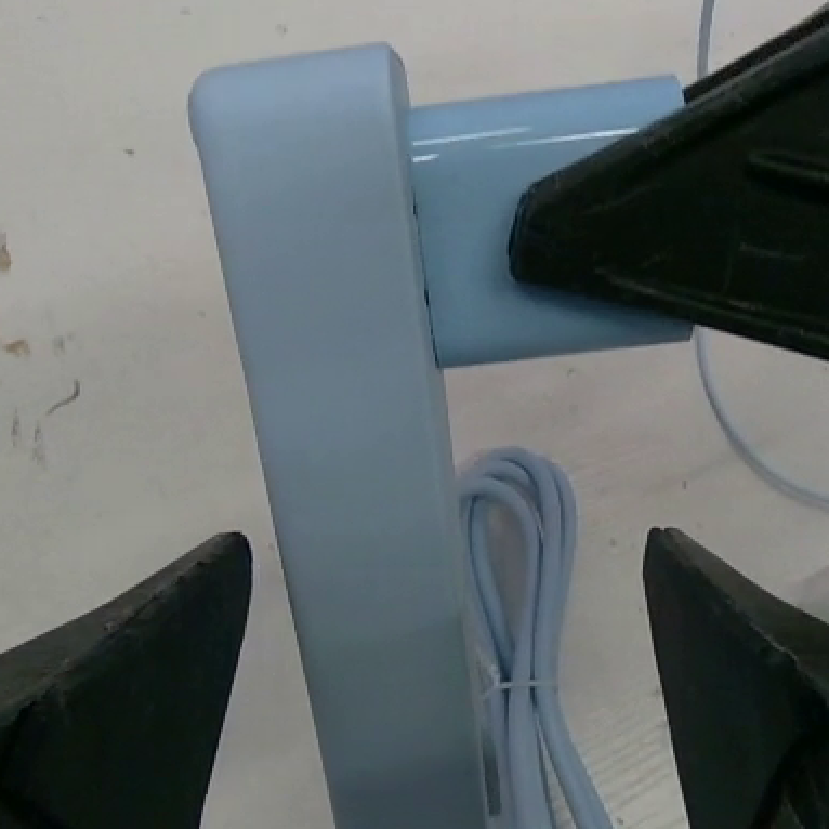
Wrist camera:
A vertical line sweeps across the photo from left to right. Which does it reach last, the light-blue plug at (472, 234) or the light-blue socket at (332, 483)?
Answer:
The light-blue plug.
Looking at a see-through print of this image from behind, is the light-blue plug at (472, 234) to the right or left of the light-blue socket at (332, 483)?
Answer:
Left.
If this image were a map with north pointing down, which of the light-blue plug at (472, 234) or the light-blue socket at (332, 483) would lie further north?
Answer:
The light-blue socket.
